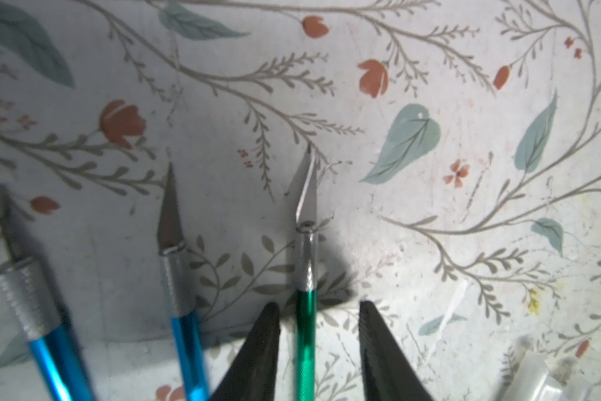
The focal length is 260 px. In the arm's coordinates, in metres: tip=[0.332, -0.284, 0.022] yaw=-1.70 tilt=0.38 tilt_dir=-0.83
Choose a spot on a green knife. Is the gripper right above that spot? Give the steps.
Green knife: pixel (305, 337)
Going straight down, the gripper lands at: (315, 312)
Offset right in the picture ≈ -0.004 m
Offset up in the picture ≈ -0.009 m
Picture right, in the arm's axes = (cos(yaw), sin(yaw)) = (cos(-1.70), sin(-1.70)) = (-0.129, -0.992)
Picture up, in the arm's axes = (-sin(yaw), cos(yaw)) = (0.992, -0.129)
Move = offset right * picture right + offset up * picture up = -0.004 * (-0.129, -0.992) + (-0.009) * (0.992, -0.129) = (-0.008, 0.005) m
New position = tip + move = (0.332, -0.284) + (-0.008, 0.005) = (0.324, -0.279) m
Distance to move = sqrt((-0.008)^2 + 0.005^2) = 0.009 m
Lined up (within 0.02 m)? 0.009 < 0.02, so yes
